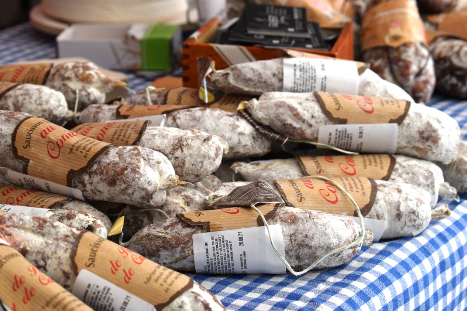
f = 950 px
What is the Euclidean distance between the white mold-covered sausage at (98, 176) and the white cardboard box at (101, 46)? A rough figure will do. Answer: 0.42 m
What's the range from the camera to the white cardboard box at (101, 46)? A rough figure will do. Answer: 1.10 m
